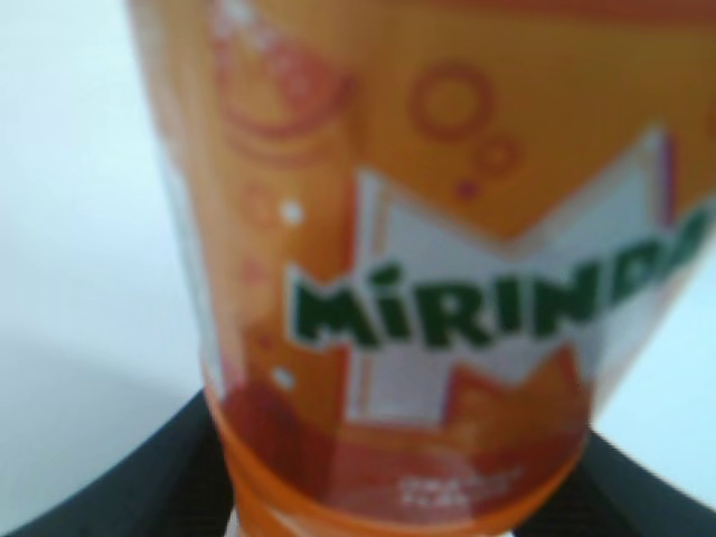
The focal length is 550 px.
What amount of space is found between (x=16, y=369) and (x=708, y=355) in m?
0.242

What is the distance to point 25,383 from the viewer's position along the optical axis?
0.591 ft

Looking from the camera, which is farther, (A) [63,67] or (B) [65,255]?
(A) [63,67]

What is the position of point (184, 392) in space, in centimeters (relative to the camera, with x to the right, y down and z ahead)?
(-5.7, 4.7, 18.2)

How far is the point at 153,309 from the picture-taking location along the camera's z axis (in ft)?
0.666

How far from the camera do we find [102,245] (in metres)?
0.223

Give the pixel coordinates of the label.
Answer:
[448, 224]

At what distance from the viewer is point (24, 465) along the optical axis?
0.532ft

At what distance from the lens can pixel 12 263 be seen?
0.214m

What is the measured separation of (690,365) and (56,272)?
23.8cm

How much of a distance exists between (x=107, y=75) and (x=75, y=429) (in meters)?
0.213

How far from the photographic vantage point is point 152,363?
18.8 cm

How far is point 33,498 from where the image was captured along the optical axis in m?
0.156

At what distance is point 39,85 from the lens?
298mm

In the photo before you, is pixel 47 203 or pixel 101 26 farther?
pixel 101 26

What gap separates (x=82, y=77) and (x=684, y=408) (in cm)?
32.5

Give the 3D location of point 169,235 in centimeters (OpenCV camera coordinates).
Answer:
(-7.9, -0.6, 23.0)
